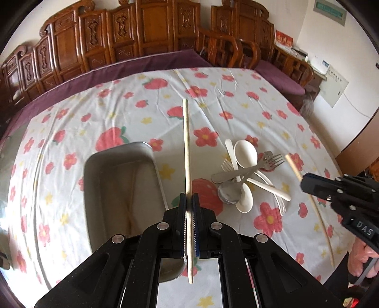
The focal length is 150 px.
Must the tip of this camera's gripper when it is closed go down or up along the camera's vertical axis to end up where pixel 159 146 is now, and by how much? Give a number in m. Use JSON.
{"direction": "up", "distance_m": 0.065}

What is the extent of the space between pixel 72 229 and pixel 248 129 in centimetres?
45.0

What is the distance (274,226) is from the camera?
22.0 cm

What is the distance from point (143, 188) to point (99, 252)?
0.193 meters

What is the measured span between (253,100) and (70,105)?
24.63 inches

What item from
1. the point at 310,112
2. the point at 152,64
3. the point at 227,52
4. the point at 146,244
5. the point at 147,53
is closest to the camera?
the point at 146,244

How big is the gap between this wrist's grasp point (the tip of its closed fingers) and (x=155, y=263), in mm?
77

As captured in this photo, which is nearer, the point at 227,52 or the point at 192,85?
the point at 192,85

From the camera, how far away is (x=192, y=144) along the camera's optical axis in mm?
300

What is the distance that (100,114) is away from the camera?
0.331 metres

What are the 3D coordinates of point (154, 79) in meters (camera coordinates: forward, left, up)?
(0.436, 0.118, 0.285)

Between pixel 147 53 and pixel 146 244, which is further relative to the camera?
pixel 147 53

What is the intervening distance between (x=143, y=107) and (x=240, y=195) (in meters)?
0.311

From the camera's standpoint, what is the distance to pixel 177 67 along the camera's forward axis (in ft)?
2.354

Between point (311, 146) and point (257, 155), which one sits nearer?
point (257, 155)

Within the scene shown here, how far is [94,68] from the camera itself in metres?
0.767

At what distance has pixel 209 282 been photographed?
0.168 m

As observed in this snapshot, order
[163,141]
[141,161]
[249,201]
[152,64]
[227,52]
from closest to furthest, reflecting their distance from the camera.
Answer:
1. [249,201]
2. [141,161]
3. [163,141]
4. [227,52]
5. [152,64]

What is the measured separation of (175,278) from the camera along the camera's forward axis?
0.431ft

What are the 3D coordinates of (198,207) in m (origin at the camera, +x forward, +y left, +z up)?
(0.100, -0.006, -0.033)

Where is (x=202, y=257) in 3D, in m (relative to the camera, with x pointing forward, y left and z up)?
(0.067, -0.007, -0.052)

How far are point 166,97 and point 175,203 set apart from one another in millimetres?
290

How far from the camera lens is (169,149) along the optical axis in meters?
0.288

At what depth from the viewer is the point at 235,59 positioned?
0.572 meters

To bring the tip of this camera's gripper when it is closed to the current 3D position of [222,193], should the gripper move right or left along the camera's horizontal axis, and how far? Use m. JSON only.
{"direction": "right", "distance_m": 0.057}

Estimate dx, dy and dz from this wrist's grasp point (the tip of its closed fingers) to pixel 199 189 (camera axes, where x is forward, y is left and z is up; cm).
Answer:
(12.0, -1.8, -1.5)

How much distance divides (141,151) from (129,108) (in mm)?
180
